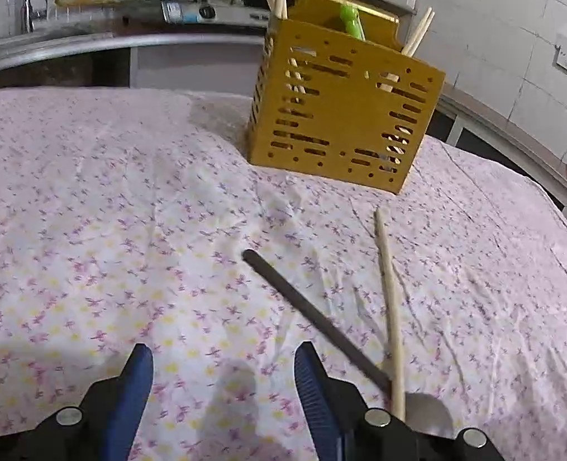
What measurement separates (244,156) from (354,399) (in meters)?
0.25

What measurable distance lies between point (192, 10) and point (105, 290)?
980 millimetres

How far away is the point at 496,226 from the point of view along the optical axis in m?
0.35

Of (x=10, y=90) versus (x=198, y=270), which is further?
(x=10, y=90)

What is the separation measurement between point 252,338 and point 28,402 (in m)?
0.11

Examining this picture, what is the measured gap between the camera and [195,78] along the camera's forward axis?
98.4cm

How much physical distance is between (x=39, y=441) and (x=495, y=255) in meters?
0.37

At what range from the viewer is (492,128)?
3.248ft

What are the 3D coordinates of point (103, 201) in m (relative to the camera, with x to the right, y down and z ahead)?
(-0.119, -0.022, 0.208)

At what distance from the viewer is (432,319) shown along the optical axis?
0.20m

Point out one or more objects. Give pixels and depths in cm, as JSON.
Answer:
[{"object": "dark spoon", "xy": [315, 321], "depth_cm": 18.0}, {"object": "single wooden chopstick", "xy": [389, 296], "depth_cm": 20.7}, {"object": "sink counter", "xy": [67, 51], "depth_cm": 61.3}, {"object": "yellow slotted utensil holder", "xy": [343, 127], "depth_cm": 28.5}]

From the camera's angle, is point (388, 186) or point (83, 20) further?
point (83, 20)

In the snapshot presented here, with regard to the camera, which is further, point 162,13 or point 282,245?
point 162,13

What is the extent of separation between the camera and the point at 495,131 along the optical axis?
986mm

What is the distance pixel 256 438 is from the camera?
0.12m

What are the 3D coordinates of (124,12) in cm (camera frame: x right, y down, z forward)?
(-51.7, -80.3, 96.1)

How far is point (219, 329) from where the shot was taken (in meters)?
0.16

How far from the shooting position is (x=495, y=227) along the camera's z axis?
13.65 inches
